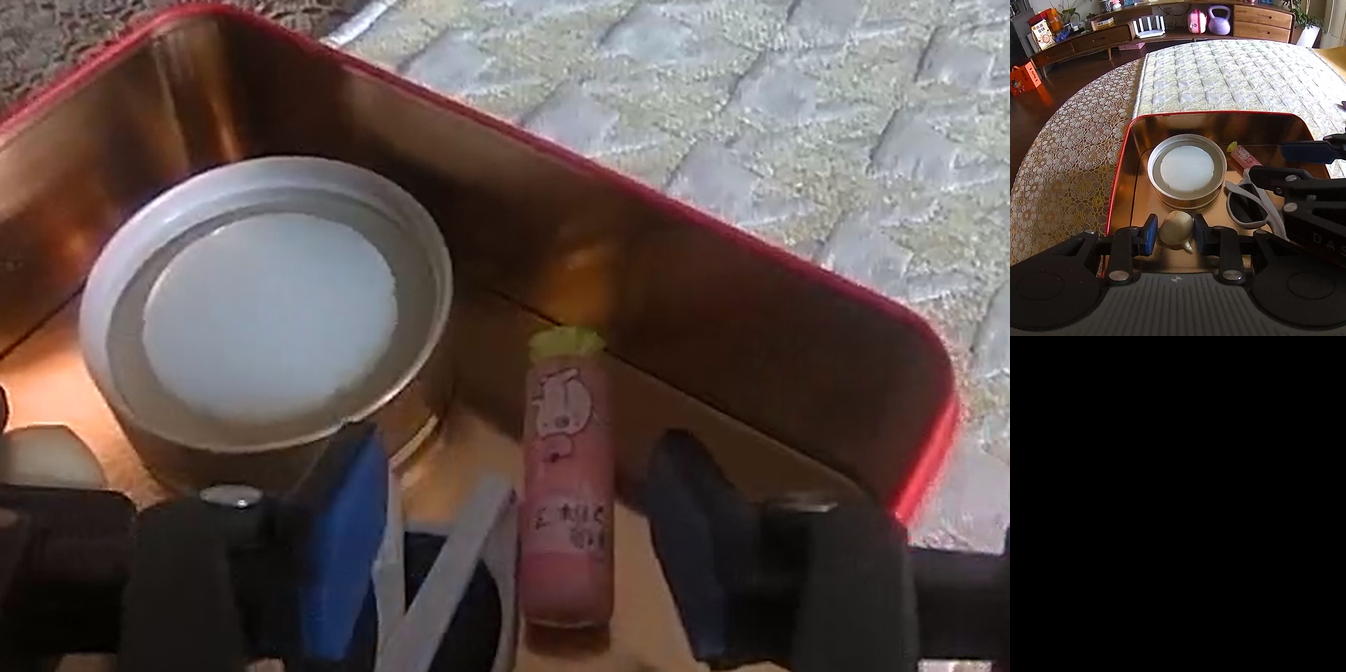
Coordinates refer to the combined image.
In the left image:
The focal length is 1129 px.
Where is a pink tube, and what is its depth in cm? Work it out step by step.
Position in the image: (565, 490)
Opposite edges: (520, 486), (614, 487)
Size in pixels = sqrt((614 - 520)^2 + (487 - 486)^2) = 94 px
Physical size: about 1.7 cm
Distance = focal length * physical size / size in pixels = 1129 * 1.7 / 94 = 20.4 cm
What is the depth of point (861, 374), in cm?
18.1
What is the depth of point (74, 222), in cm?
24.0
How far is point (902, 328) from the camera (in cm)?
17.0
